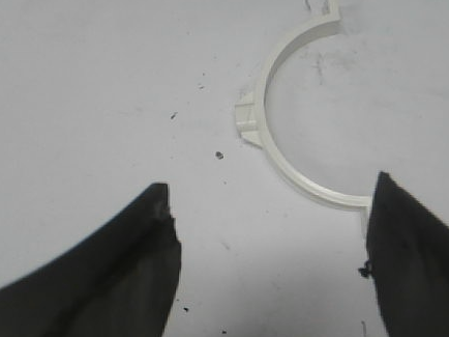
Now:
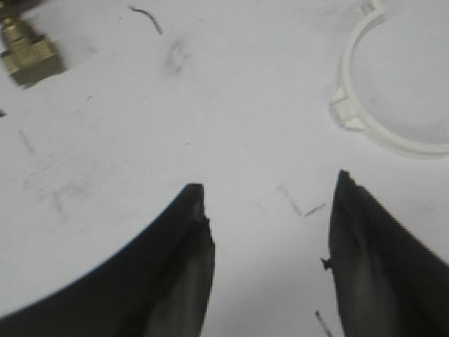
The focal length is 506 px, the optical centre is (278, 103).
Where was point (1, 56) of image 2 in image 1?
out of view
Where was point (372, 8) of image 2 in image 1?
out of view
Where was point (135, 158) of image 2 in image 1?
[406, 53]
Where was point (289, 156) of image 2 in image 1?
out of view
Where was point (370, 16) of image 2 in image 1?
out of view
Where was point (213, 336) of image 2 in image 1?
hidden
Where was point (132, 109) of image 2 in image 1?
[417, 6]
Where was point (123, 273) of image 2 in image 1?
on the gripper
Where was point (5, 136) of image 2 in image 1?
out of view
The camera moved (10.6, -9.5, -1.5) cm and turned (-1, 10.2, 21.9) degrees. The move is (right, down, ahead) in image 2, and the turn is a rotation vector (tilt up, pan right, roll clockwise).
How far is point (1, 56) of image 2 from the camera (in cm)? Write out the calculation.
Match in image 1: out of view, so can't triangulate
Depth by eye ≈ 35.2 cm
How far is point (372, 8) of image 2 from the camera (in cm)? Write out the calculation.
Match in image 1: out of view, so can't triangulate
Depth by eye ≈ 38.7 cm
